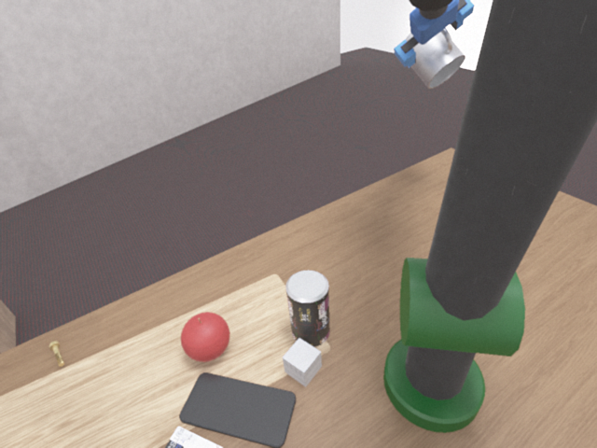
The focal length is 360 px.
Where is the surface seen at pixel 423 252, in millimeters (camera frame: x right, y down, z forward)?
(264, 60, 764)

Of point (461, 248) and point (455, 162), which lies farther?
point (461, 248)

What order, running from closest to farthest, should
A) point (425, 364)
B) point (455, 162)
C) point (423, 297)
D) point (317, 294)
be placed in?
1. point (455, 162)
2. point (423, 297)
3. point (425, 364)
4. point (317, 294)

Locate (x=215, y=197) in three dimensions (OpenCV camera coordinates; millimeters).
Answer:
(-607, -193, 2624)

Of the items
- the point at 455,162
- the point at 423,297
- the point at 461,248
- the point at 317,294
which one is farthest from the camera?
the point at 317,294

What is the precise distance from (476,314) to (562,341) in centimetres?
33.7

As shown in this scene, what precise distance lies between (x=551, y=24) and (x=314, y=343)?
0.51 m

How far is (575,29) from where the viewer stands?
0.600 ft

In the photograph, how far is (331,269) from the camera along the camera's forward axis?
29.31 inches

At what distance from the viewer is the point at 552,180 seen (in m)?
0.25

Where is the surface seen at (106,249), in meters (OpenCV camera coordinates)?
(-1.188, 0.159, 2.238)

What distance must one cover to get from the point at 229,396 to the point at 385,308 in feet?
1.00

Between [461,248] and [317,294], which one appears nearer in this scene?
[461,248]

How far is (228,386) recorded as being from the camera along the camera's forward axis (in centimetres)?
55.1

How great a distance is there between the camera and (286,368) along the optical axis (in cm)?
55.8

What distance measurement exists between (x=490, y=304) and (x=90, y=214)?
276.9cm

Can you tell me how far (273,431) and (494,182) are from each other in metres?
0.43

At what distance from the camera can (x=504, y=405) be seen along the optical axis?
509 mm

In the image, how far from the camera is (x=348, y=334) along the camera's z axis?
61.9 centimetres

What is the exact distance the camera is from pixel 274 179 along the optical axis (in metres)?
2.76

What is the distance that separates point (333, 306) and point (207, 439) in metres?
0.29

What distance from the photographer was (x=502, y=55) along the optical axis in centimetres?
21.3

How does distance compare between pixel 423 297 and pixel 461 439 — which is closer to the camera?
pixel 423 297
